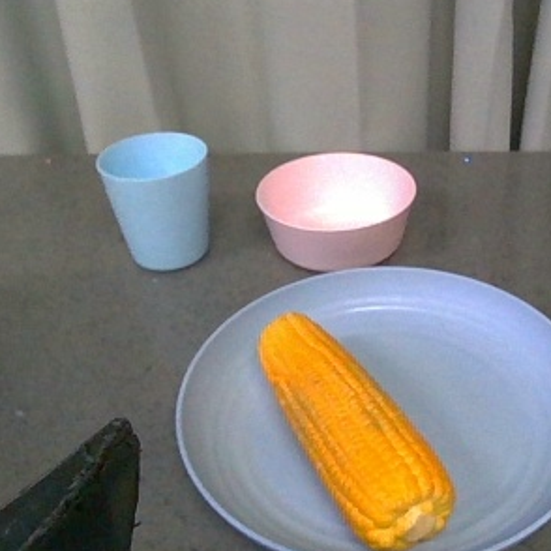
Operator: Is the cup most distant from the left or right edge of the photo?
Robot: right
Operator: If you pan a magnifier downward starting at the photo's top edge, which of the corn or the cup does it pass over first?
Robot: the cup
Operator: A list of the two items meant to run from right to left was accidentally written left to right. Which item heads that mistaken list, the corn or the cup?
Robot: the cup
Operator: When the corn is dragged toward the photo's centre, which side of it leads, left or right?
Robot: left
